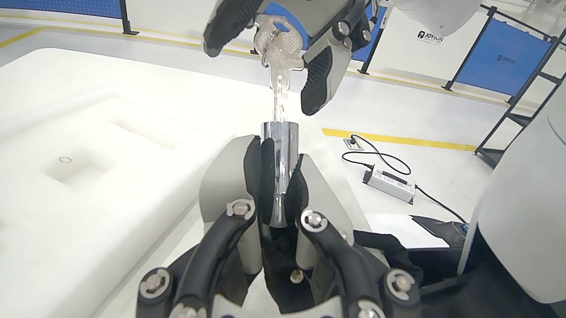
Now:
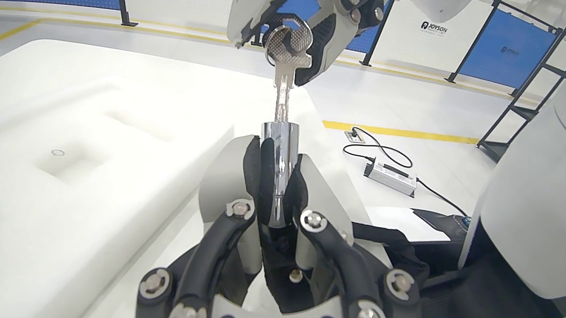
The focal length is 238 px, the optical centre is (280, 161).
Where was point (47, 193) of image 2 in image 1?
[55, 199]
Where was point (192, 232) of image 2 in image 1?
[195, 236]
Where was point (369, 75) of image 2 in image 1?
[367, 83]
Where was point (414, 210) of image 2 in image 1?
[413, 217]
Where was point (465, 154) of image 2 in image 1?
[462, 161]
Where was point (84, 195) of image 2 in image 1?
[91, 201]
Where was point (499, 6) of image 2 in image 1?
[494, 15]
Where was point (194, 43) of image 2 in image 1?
[194, 52]
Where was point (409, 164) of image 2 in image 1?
[407, 171]
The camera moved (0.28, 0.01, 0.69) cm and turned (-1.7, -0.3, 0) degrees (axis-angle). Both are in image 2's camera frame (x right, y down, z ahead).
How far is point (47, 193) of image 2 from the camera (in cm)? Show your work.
In image 1: (55, 199)
Lens distortion: too large to triangulate
Depth by eye ≈ 18.3 cm
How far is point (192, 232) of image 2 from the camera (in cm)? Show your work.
In image 1: (195, 236)
Lens distortion: small
With the camera's turn undone = (195, 236) rotated by (1.7, 0.3, 0) degrees = (197, 228)
Parallax in x = 197 − 192 = 5 px, too small to triangulate
Depth by eye ≈ 22.7 cm
